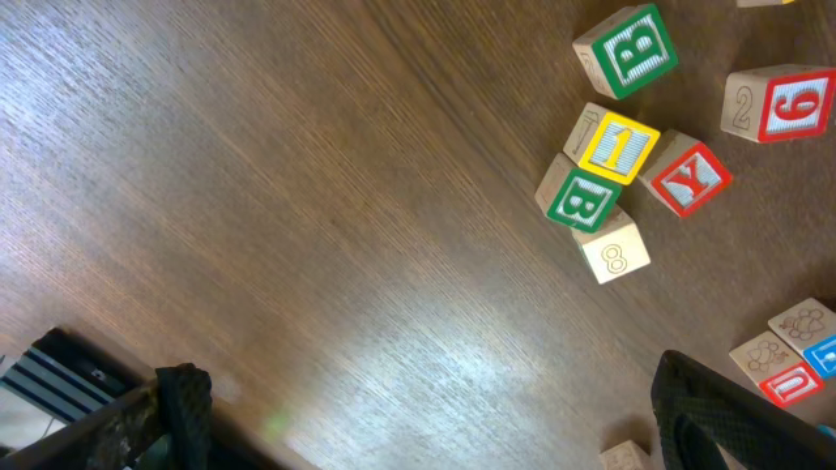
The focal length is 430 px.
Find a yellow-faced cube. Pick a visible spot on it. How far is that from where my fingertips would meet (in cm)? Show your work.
Where the fingertips would meet: at (414, 385), depth ≈ 9.5 cm
Yellow-faced cube: at (610, 142), depth ≈ 20.8 cm
Ahead = object depth - fingertip depth = 20.8 - 9.5 = 11.3 cm
Right of the fingertips ≈ 9.5 cm
Down from the fingertips ≈ -7.9 cm
Total distance = √(ahead² + right² + down²) = √(11.3² + 9.5² + (-7.9)²) = 16.7 cm
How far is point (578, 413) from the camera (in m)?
0.329
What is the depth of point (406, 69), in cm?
22.7
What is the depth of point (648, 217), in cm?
25.5
